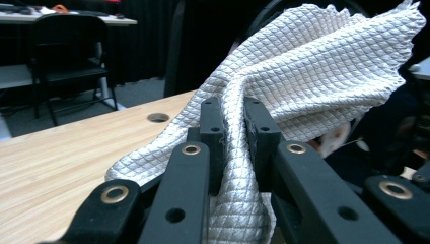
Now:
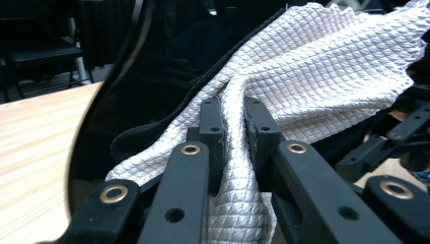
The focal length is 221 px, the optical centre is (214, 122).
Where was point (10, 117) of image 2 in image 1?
[59, 140]
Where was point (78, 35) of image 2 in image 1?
[104, 57]
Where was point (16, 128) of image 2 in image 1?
[65, 151]
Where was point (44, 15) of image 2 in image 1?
[76, 40]
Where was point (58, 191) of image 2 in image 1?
hidden
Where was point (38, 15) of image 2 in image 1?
[71, 40]
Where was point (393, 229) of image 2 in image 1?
on the gripper
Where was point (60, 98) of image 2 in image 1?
[98, 122]
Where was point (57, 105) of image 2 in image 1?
[96, 129]
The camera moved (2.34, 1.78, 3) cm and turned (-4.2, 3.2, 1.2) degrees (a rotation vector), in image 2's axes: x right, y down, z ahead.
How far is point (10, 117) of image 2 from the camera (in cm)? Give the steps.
In image 1: (59, 140)
Lens distortion: small
Corrected for the turn = (59, 140) rotated by (4.2, -3.2, -1.2) degrees = (41, 128)
Shift in x = 41 − 10 = 31 px
Pixels from centre = 41 − 214 = -173 px
Depth = (focal length × move right − pixels from centre × move ahead) / shift = (221 × 2.34 − (-173) × 3) / 31 = (517.14 − (-519)) / 31 = 1036.14 / 31 = 33.4 cm
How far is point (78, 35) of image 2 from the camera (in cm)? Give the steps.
In image 1: (104, 57)
Lens distortion: small
Corrected for the turn = (104, 57) rotated by (4.2, -3.2, -1.2) degrees = (84, 39)
Shift in x = 84 − 78 = 6 px, too small to triangulate
Estimated depth ≈ 152.0 cm
